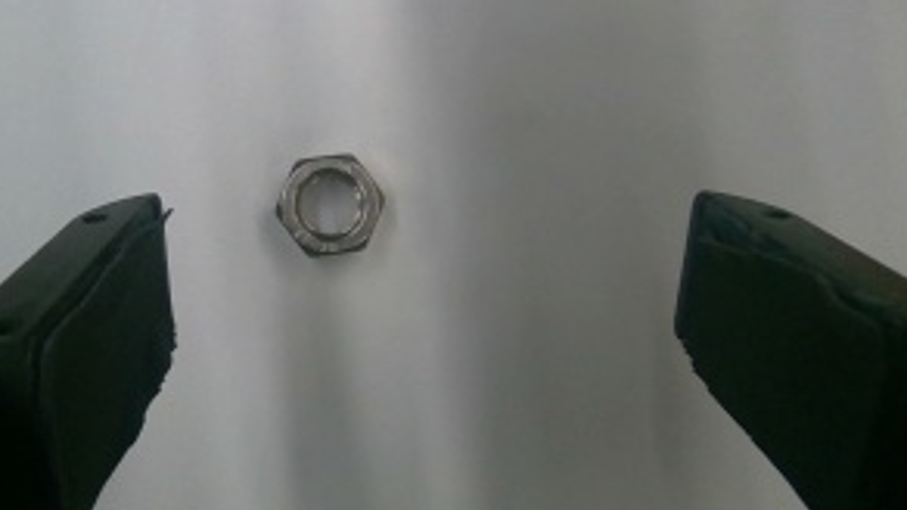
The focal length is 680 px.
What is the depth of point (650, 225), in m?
0.16
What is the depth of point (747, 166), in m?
0.16
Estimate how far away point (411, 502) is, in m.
0.15
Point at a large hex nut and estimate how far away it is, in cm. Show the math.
Pixel: (324, 241)
Edge pixels: (278, 206), (380, 206)
Size in pixels = 380 - 278 = 102 px
Real size: about 2.2 cm
Distance = focal length * real size / size in pixels = 680 * 2.2 / 102 = 14.7 cm
